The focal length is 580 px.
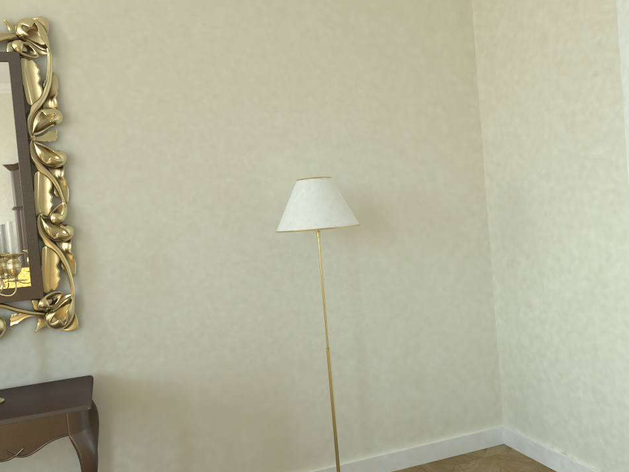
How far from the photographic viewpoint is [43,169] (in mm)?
2478

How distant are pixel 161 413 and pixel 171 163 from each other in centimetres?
116

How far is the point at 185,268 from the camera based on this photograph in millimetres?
2732

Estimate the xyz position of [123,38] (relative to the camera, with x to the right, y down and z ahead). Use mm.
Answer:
(-869, -897, 2630)

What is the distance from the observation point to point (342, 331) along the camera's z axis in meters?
3.01

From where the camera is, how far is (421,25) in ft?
10.3

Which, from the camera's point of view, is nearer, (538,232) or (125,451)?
(125,451)

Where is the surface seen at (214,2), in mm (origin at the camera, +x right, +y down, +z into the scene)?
(-478, -1113, 2772)

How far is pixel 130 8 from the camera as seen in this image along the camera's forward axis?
2642 millimetres

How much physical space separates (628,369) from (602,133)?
1016mm

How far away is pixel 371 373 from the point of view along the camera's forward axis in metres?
3.07

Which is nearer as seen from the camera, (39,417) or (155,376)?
(39,417)

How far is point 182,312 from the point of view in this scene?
2728 millimetres

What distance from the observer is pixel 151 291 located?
8.79 ft

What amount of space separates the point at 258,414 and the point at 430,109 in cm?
184

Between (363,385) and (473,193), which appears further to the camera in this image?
(473,193)

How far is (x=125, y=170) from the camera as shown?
8.66ft

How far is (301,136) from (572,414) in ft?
6.22

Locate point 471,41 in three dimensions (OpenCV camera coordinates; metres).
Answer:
(0.88, -1.09, 3.26)

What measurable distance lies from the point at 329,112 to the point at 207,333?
4.13 ft

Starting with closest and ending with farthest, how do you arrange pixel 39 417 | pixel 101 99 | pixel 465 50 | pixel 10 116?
pixel 39 417, pixel 10 116, pixel 101 99, pixel 465 50

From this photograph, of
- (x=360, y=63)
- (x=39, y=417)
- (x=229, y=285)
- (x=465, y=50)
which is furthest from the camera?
(x=465, y=50)

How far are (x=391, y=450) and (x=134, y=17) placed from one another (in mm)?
2509
